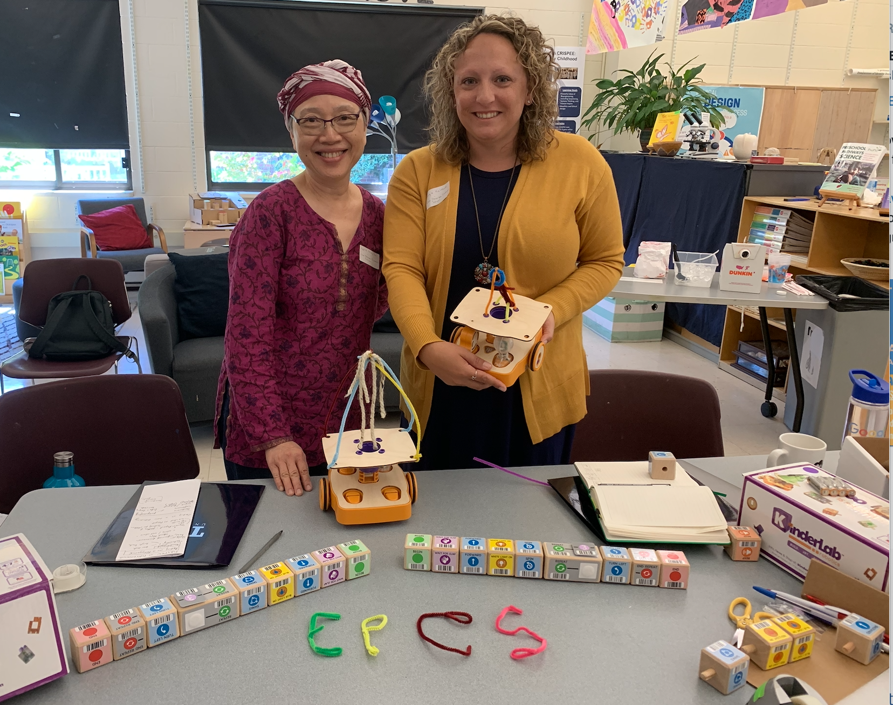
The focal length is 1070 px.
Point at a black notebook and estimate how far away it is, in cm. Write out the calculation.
Location: (205, 532)
Edges: (83, 559), (256, 505)
Size in the image = √((256 − 83)² + (559 − 505)²) = 181 px
Actual size ≈ 31.3 cm
Distance from the camera = focal length × actual size ÷ size in the image = 1070 × 31.3 ÷ 181 = 185.0 cm
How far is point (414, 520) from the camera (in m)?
1.90
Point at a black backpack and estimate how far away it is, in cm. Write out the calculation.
Location: (77, 327)
Edges: (28, 351), (111, 316)
Size in the image = √((111 − 28)² + (351 − 316)²) = 90 px
Actual size ≈ 32.0 cm
Distance from the camera = focal length × actual size ÷ size in the image = 1070 × 32.0 ÷ 90 = 380.4 cm
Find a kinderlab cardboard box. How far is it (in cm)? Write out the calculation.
Location: (817, 524)
Edges: (742, 490), (888, 558)
Size in the image = √((888 − 742)² + (558 − 490)²) = 161 px
Actual size ≈ 26.7 cm
Distance from the camera = focal length × actual size ÷ size in the image = 1070 × 26.7 ÷ 161 = 177.4 cm
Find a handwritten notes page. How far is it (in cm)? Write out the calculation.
Location: (160, 521)
Edges: (131, 559), (194, 479)
Size in the image = √((194 − 131)² + (559 − 479)²) = 102 px
Actual size ≈ 17.7 cm
Distance from the camera = focal length × actual size ÷ size in the image = 1070 × 17.7 ÷ 102 = 185.7 cm
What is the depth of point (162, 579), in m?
1.71
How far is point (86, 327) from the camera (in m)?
3.81
